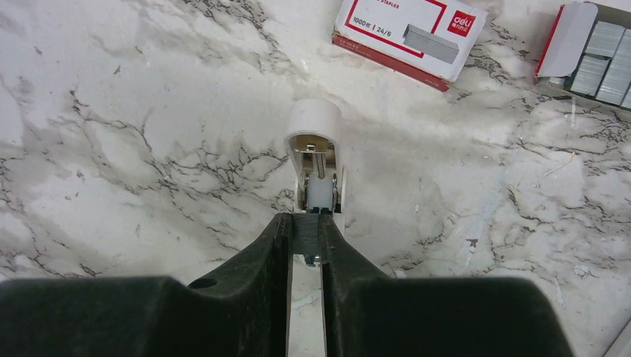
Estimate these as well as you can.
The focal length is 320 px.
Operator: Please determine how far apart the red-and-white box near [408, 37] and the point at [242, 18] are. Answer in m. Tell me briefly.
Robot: Approximately 0.094 metres.
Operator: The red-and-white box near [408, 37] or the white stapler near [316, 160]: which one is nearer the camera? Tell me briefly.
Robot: That would be the white stapler.
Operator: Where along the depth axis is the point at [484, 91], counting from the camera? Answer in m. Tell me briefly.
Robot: Maybe 0.174 metres.
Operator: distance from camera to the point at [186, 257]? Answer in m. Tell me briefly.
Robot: I'd say 0.215 metres.
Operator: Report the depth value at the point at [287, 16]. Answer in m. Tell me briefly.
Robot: I'd estimate 0.181 metres.
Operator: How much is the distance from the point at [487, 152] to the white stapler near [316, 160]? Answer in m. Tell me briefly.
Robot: About 0.103 metres apart.
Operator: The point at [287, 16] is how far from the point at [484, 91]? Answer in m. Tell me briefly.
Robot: I get 0.116 metres.
